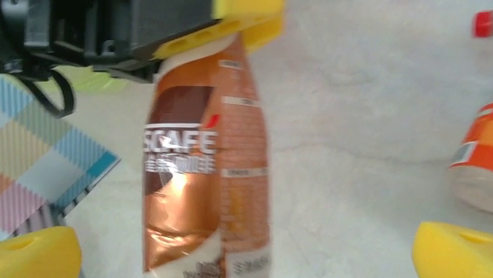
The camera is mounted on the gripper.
Input: The red cap located at (x=484, y=28) — how far ahead of the fingertips along the approach axis? (in m) Just the number.
Output: 0.317
Input: Exercise: find the lateral displacement from the fingertips to the red cap located at (x=484, y=28). (in m) Just the number. Count right as positive.
Output: 0.277
